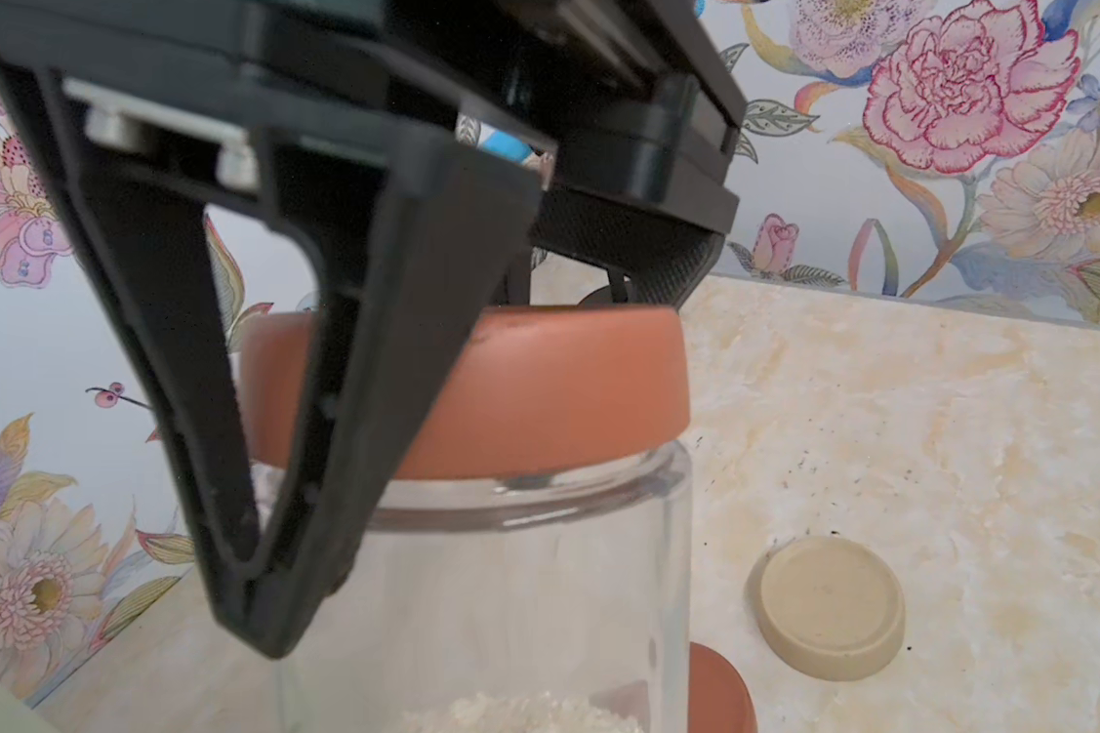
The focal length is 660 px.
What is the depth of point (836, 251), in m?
0.709
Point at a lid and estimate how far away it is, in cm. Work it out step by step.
Location: (831, 605)
Edges: (755, 608), (903, 608)
Apparent size = 903 - 755 = 148 px
True size: about 8.3 cm
Depth = focal length * true size / apparent size = 660 * 8.3 / 148 = 37.0 cm
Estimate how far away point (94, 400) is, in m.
0.464
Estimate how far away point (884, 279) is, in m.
0.696
